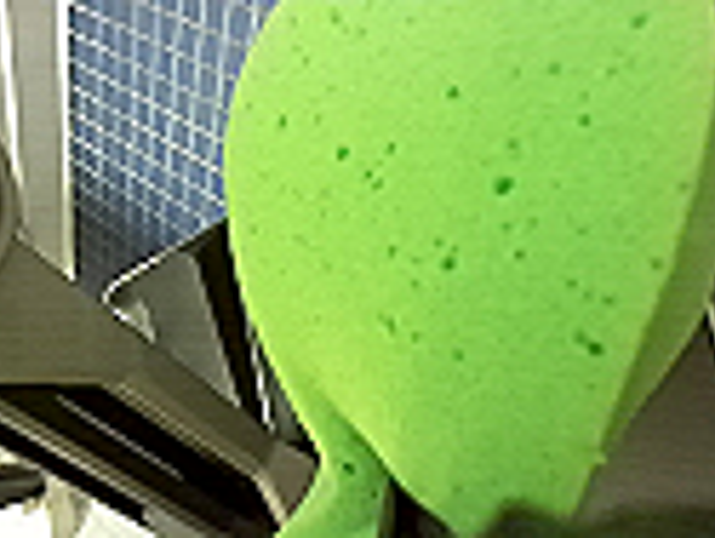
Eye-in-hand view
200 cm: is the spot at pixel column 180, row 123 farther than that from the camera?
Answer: No
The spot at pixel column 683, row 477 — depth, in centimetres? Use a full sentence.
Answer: Seen from the camera, the spot at pixel column 683, row 477 lies at a depth of 28.1 cm.
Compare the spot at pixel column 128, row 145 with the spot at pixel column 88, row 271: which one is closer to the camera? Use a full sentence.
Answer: Comparing the spot at pixel column 128, row 145 with the spot at pixel column 88, row 271, the nearer to the camera is the spot at pixel column 128, row 145.
